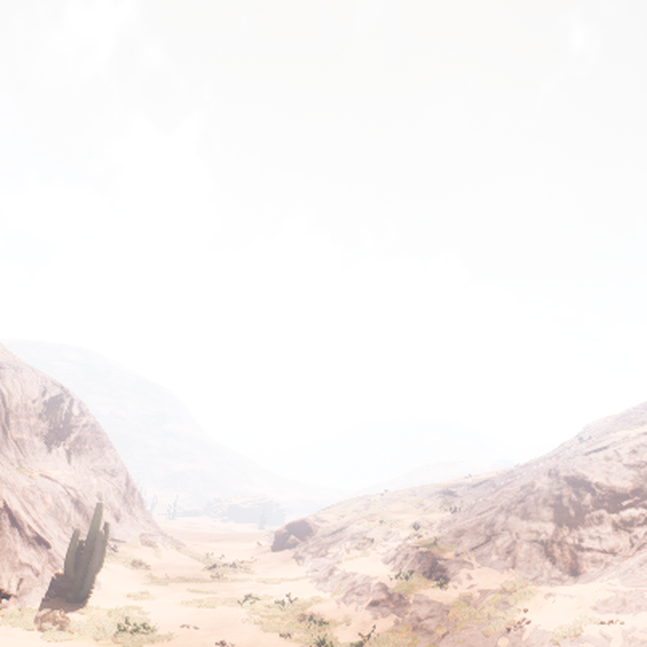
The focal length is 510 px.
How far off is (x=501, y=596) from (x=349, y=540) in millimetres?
20082

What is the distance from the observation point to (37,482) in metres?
31.2

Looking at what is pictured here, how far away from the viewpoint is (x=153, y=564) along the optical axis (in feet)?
110

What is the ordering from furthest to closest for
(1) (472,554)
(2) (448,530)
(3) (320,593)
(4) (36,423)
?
(4) (36,423) > (2) (448,530) > (3) (320,593) > (1) (472,554)

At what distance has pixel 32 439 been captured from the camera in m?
36.7

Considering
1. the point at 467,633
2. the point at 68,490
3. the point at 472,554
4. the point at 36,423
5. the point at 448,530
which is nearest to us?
the point at 467,633

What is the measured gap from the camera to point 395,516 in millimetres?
41984

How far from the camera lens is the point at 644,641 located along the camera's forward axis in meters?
12.9

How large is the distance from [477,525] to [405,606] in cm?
835

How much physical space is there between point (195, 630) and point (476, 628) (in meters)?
10.5

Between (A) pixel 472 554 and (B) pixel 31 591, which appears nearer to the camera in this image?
(B) pixel 31 591

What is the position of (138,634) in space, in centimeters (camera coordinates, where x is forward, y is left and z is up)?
(1810, 647, -1107)

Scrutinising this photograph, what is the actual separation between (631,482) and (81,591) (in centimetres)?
2492

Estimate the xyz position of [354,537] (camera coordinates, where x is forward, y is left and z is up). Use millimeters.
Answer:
(37778, -2399, -16112)

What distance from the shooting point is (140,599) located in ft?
78.0

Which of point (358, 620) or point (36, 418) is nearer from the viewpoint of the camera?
point (358, 620)

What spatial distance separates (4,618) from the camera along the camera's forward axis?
60.0 feet

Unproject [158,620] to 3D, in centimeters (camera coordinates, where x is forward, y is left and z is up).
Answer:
(2040, 653, -1192)

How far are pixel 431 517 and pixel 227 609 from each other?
19150 millimetres

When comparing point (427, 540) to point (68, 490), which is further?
point (68, 490)

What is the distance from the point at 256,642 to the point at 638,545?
623 inches

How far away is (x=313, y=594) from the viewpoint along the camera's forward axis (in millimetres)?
27002

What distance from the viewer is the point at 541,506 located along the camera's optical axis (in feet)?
84.8
